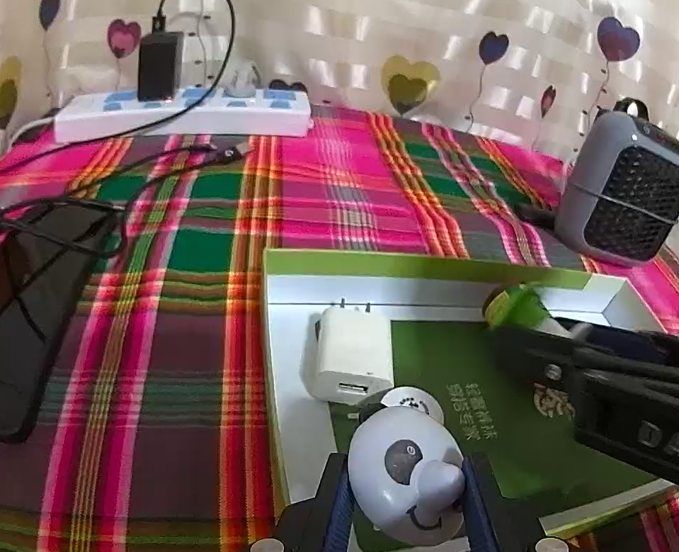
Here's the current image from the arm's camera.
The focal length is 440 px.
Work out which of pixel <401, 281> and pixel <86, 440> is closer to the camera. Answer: Pixel <86, 440>
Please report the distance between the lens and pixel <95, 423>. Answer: 15.5 cm
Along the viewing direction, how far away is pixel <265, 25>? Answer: 41.7 cm
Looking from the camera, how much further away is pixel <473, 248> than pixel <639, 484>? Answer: 13.8 cm
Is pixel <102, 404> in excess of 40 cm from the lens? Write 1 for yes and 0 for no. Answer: 0
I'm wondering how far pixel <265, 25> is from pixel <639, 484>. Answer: 51.4 cm
